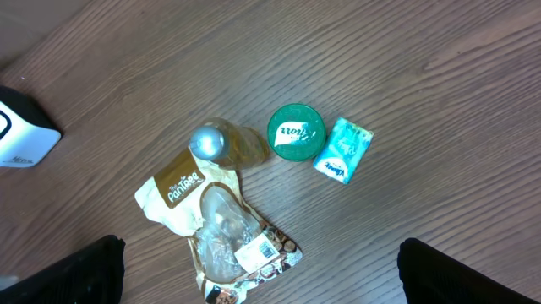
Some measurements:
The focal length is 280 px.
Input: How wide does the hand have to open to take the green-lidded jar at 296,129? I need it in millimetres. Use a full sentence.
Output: The physical width of the green-lidded jar at 296,129 comes out to 64 mm.
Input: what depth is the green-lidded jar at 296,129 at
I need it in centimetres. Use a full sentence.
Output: The distance from the camera to the green-lidded jar at 296,129 is 29.9 cm.
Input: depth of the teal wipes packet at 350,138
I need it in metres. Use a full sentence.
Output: The distance from the camera to the teal wipes packet at 350,138 is 0.349 m.
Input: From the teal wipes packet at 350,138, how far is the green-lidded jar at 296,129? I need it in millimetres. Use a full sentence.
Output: As the crow flies, the teal wipes packet at 350,138 to the green-lidded jar at 296,129 is 90 mm.
